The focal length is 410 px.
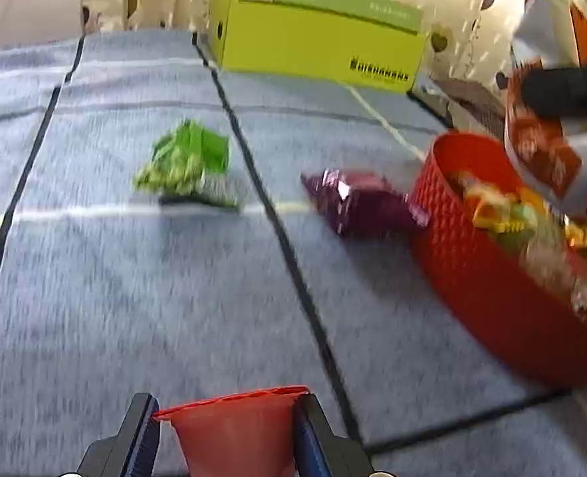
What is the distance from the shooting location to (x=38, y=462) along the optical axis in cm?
11.2

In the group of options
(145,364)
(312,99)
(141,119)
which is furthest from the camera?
(312,99)

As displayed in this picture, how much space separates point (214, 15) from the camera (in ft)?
1.631

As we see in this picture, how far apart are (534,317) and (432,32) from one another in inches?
34.68

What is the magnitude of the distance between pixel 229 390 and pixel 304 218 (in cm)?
12.9

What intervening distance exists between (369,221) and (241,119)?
0.532 feet

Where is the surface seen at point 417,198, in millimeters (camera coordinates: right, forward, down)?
(83, 263, -28)

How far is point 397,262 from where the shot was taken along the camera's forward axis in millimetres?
249

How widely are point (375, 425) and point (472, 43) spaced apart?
1029mm

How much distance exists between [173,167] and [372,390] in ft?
0.520

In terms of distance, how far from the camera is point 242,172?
0.934 feet

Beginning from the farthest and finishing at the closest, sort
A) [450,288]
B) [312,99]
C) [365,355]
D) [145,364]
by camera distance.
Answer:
[312,99], [450,288], [365,355], [145,364]

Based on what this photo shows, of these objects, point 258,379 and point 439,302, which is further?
point 439,302

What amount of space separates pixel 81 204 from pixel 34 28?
0.681m

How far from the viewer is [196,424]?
0.300ft

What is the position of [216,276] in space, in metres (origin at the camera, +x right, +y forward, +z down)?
(-0.039, 0.205, 0.019)

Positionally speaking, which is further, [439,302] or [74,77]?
[74,77]

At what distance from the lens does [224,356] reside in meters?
0.171

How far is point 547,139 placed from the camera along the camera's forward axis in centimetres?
12.1

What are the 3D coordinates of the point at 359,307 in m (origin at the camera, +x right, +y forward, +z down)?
(0.036, 0.213, 0.036)

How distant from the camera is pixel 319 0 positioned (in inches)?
16.96

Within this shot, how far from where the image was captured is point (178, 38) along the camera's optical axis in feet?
1.759

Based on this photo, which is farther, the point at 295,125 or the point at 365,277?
the point at 295,125
